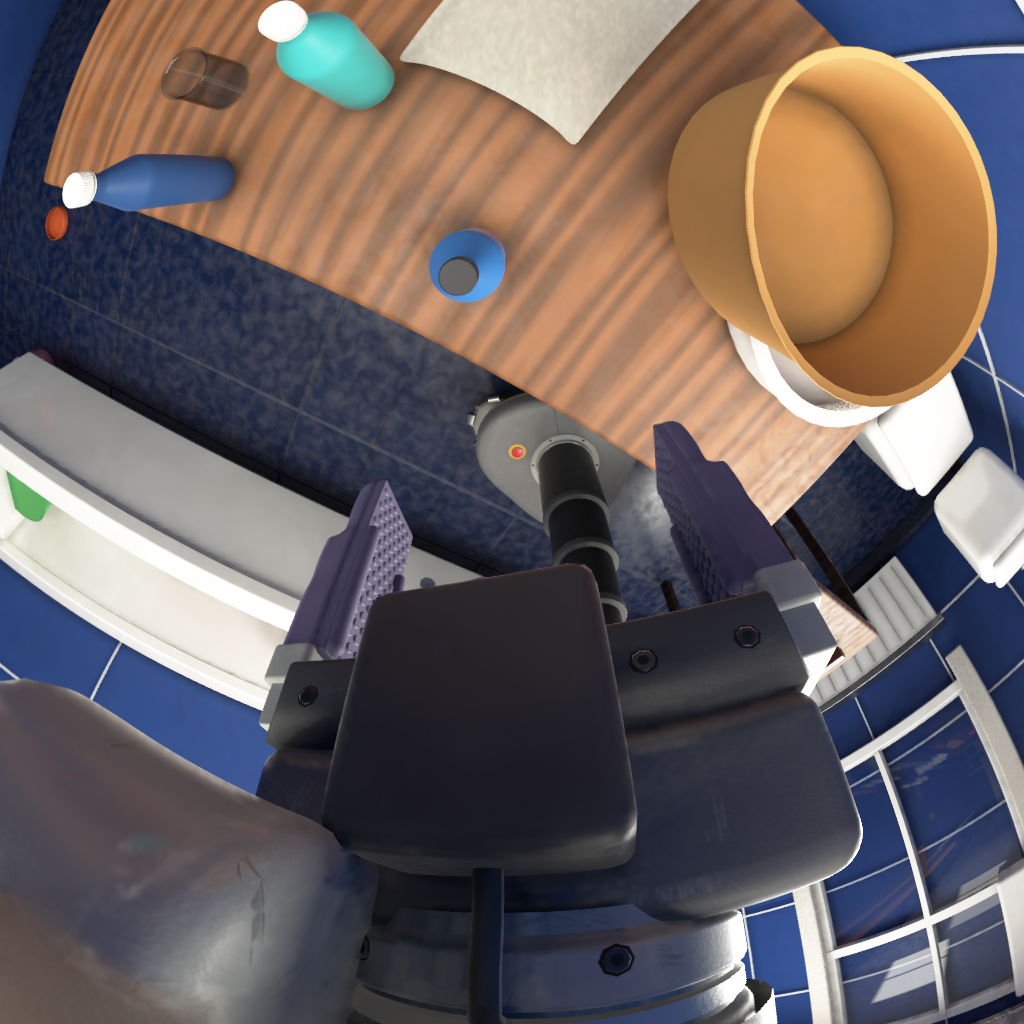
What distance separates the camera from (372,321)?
1.235 metres

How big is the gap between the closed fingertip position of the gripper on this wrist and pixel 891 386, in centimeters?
40.1

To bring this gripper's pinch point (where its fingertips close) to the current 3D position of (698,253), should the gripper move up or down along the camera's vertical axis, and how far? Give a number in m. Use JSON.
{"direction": "up", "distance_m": 0.223}

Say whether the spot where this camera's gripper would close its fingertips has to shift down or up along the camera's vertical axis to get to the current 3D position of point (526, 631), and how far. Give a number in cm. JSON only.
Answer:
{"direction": "down", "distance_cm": 2.4}

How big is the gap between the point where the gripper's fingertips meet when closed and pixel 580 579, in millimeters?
106

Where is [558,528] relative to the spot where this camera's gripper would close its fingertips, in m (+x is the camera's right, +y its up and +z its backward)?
(0.097, -0.046, -0.808)

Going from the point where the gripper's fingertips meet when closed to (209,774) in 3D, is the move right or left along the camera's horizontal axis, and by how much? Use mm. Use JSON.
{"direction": "left", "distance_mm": 34}

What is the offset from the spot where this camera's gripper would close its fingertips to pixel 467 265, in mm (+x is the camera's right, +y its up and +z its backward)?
(-37, 171, -133)

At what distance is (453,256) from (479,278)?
0.096 ft

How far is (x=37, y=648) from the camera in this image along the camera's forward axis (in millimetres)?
951

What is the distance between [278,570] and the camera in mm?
1145

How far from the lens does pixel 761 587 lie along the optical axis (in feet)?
0.263

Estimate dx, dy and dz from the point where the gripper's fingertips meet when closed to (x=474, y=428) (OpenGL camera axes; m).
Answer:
(-0.119, 0.244, -1.176)

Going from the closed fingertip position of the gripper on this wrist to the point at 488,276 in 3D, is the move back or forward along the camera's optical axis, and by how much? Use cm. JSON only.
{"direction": "forward", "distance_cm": 18.6}

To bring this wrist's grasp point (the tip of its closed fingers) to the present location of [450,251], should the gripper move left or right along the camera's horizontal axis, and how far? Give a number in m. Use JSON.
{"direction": "left", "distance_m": 0.056}

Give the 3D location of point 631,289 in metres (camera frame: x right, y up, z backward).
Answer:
(0.142, 0.265, -0.470)

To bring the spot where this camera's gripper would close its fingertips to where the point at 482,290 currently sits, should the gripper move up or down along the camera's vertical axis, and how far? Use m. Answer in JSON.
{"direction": "up", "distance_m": 0.185}

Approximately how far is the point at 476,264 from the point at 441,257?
36 millimetres

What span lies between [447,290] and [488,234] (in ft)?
0.388

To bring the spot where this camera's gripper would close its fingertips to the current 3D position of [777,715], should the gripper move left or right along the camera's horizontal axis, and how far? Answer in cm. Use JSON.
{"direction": "right", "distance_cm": 3.3}
